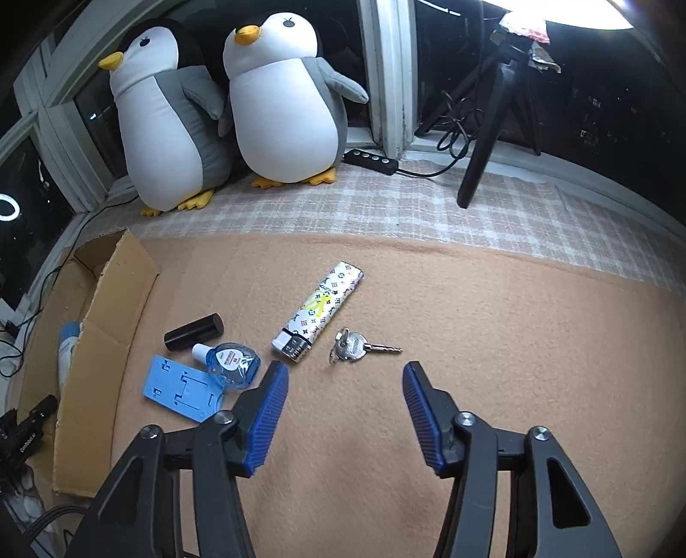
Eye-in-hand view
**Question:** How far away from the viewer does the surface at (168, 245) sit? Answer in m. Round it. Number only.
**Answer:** 0.26

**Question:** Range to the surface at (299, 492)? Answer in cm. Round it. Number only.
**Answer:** 13

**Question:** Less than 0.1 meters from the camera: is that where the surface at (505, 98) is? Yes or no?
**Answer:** no

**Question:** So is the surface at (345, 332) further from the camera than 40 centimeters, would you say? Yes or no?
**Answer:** no

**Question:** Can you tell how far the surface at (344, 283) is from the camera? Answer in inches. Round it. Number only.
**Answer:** 8

